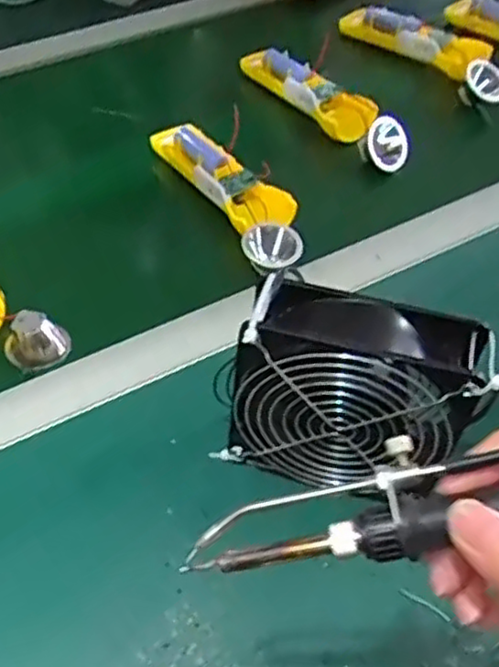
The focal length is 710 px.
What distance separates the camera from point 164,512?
0.411 meters

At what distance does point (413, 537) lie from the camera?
0.240 meters

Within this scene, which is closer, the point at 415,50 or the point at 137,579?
the point at 137,579

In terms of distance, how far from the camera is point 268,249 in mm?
557

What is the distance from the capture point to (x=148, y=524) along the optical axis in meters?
0.404

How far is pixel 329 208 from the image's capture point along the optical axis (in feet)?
2.478

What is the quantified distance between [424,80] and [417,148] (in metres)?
0.089

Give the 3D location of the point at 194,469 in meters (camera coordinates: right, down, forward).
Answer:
(-0.034, 0.084, 0.435)

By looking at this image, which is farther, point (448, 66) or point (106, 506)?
point (448, 66)

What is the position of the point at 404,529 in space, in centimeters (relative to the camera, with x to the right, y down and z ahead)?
(5.2, 6.7, 24.1)

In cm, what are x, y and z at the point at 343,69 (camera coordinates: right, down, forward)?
(9.7, -27.4, 79.2)

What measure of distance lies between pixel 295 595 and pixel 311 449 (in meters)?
0.082

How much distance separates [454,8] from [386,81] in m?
0.192

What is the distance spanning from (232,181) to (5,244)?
77.9cm

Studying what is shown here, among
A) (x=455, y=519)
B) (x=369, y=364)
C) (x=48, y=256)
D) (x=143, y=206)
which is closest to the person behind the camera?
(x=455, y=519)

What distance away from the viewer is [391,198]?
0.717 m

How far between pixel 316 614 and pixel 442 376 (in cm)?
14.2

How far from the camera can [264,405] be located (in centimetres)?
39.0

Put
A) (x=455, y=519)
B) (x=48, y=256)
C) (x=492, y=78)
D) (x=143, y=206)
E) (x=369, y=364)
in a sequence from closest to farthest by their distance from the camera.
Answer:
(x=455, y=519), (x=369, y=364), (x=492, y=78), (x=143, y=206), (x=48, y=256)

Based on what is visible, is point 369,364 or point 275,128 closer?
point 369,364

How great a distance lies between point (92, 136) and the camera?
1.105 metres

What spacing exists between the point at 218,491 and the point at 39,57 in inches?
21.48

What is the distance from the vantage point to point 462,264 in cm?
69.8
